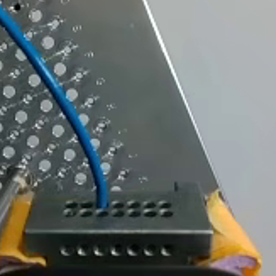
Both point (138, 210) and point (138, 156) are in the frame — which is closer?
point (138, 210)

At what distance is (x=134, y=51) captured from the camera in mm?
359

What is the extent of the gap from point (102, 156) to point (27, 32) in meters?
0.103

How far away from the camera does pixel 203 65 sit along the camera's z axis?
1.224ft

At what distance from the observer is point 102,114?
0.367 meters

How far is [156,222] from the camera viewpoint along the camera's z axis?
4.37 inches

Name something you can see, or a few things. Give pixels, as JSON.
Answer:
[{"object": "blue cable", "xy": [32, 55]}]

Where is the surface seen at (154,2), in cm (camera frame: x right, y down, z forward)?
(1.2, -9.9, 37.4)

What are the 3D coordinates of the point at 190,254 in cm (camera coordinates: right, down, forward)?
(1.1, 2.5, 11.0)

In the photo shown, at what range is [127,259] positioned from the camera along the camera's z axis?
0.111 meters

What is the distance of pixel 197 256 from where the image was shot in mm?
110

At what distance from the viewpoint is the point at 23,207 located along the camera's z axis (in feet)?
0.399

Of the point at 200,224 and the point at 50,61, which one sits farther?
the point at 50,61

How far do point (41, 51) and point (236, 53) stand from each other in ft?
0.459

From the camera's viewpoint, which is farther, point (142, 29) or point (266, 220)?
point (266, 220)

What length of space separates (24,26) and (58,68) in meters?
0.037

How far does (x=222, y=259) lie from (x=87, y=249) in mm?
29

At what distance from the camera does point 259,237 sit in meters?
0.400
